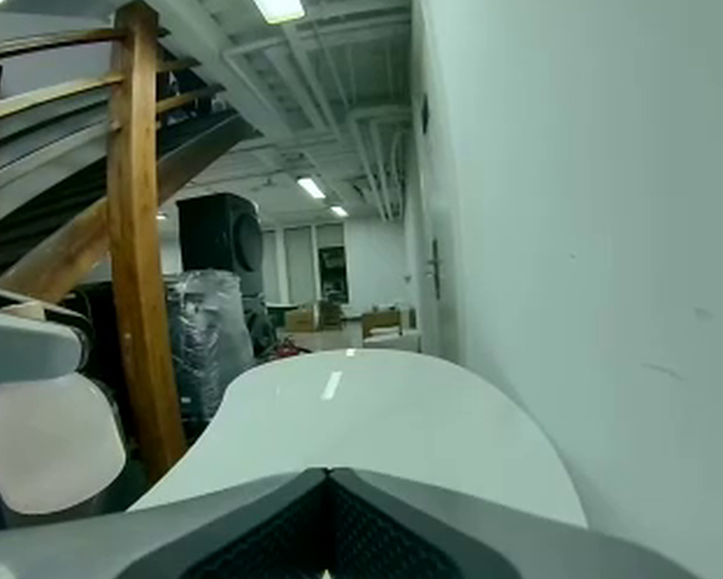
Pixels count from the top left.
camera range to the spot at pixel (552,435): 16.9 inches
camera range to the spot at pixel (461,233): 40.4 inches
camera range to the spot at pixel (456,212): 40.9 inches
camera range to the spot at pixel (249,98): 85.9 inches
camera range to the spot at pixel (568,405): 15.4 inches
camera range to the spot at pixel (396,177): 132.8 inches
